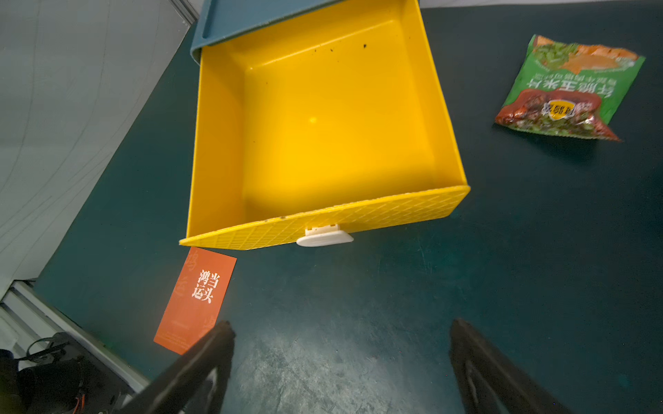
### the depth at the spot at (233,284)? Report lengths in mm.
368

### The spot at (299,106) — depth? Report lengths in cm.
28.7

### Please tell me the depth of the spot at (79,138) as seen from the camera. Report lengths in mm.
529

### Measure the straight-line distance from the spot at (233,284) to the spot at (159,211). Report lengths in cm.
23.7

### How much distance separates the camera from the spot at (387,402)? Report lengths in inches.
10.6

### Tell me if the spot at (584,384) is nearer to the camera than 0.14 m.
Nope.

